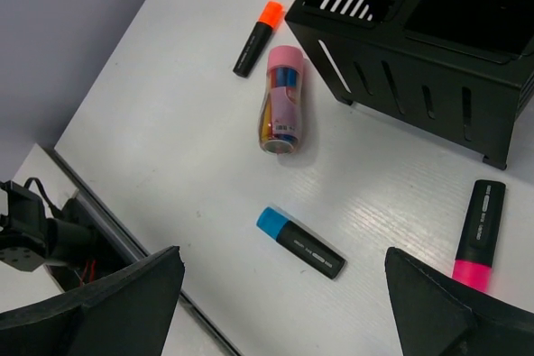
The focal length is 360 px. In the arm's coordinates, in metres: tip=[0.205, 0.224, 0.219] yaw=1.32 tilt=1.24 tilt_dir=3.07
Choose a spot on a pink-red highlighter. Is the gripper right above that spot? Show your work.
Pink-red highlighter: pixel (475, 252)
Where the gripper would land: (392, 295)
Error right in the image ≈ 0.072 m
Error up in the image ≈ 0.029 m
Image right, in the arm's axes = (cos(yaw), sin(yaw)) = (cos(1.32), sin(1.32)) = (0.248, 0.969)
Image up, in the arm's axes = (-sin(yaw), cos(yaw)) = (-0.969, 0.248)
Move = error right * image right + error up * image up = 0.072 * (0.248, 0.969) + 0.029 * (-0.969, 0.248) = (-0.010, 0.077) m
New position = tip + move = (0.205, 0.224) + (-0.010, 0.077) = (0.195, 0.301) m
Length of the move = sqrt((-0.010)^2 + 0.077^2) = 0.078 m
Lined up (within 0.02 m)? 0.078 >= 0.02, so no
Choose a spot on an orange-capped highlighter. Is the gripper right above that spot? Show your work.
Orange-capped highlighter: pixel (271, 16)
Where the gripper would land: (392, 295)
Error right in the image ≈ -0.121 m
Error up in the image ≈ 0.357 m
Image right, in the arm's axes = (cos(yaw), sin(yaw)) = (cos(1.32), sin(1.32)) = (0.248, 0.969)
Image up, in the arm's axes = (-sin(yaw), cos(yaw)) = (-0.969, 0.248)
Move = error right * image right + error up * image up = -0.121 * (0.248, 0.969) + 0.357 * (-0.969, 0.248) = (-0.376, -0.029) m
New position = tip + move = (0.205, 0.224) + (-0.376, -0.029) = (-0.171, 0.195) m
Length of the move = sqrt((-0.376)^2 + (-0.029)^2) = 0.377 m
Lined up (within 0.02 m)? 0.377 >= 0.02, so no
